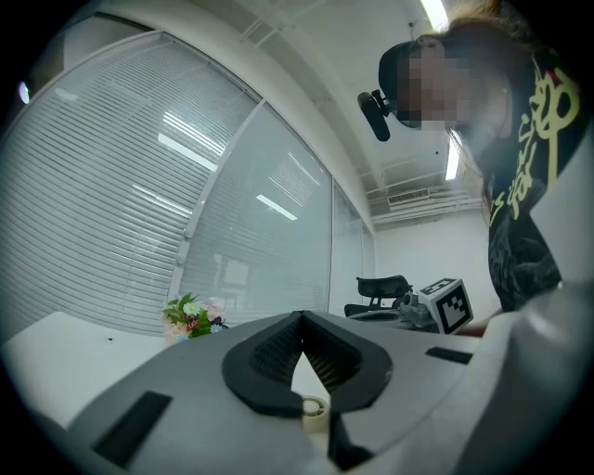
From the camera's viewpoint, is the spot at pixel 179,276 closer in than the spot at pixel 328,308?
(a) Yes
(b) No
-> a
Which is the more distant of the spot at pixel 367,135 and the spot at pixel 418,262?
(a) the spot at pixel 367,135
(b) the spot at pixel 418,262
-> b
Seen from the camera, which is farther off, the spot at pixel 403,256 or the spot at pixel 306,183?
(a) the spot at pixel 306,183
(b) the spot at pixel 403,256
-> b
Is the spot at pixel 324,256 out past 70 cm from the camera?
(a) No
(b) Yes
-> b
